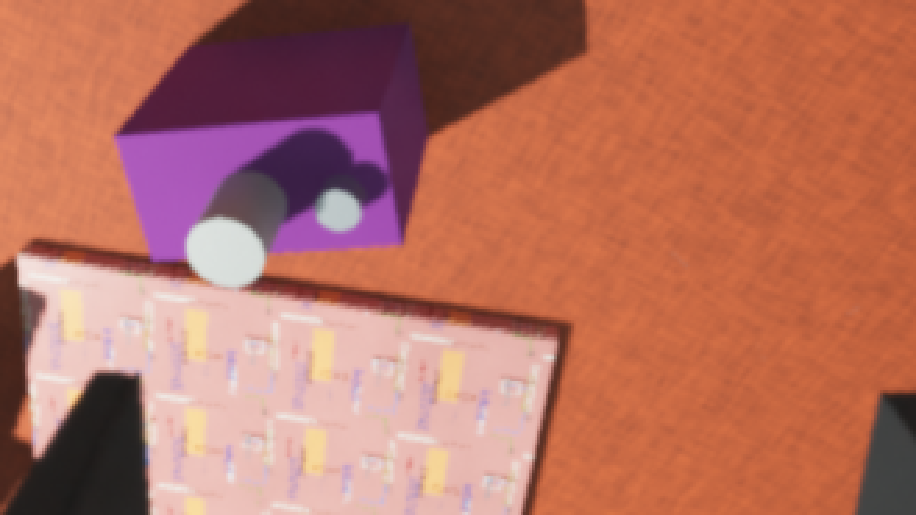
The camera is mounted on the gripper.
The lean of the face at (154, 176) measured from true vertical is 90 deg.
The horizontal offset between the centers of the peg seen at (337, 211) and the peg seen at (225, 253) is 31 millimeters.
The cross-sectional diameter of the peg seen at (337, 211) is 15 millimeters.
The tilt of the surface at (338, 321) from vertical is 88 deg.
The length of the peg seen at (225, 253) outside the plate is 31 millimeters.
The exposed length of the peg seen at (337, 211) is 10 millimeters.
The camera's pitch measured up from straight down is 33 deg.
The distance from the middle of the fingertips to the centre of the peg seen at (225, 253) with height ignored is 134 millimeters.
